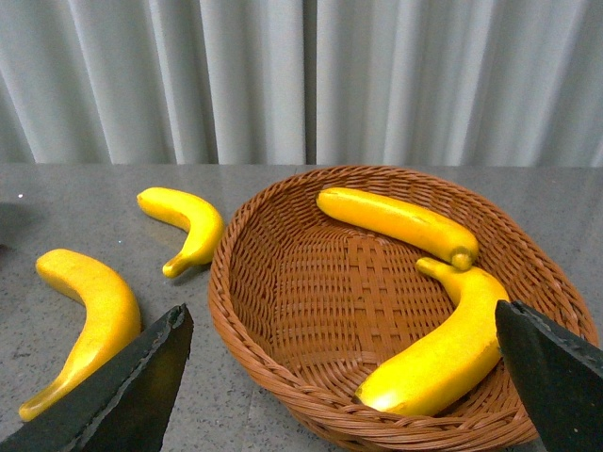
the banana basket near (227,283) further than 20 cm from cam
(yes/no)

Yes

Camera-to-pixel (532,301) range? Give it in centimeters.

27.1 cm

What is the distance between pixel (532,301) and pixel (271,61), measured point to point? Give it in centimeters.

49.4 cm

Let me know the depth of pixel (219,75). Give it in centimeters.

58.9 cm

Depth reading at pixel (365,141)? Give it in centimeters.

65.8 cm

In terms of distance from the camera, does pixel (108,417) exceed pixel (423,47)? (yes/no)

No

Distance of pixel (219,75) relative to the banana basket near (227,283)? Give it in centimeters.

43.8 cm

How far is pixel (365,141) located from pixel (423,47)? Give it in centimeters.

17.0 cm

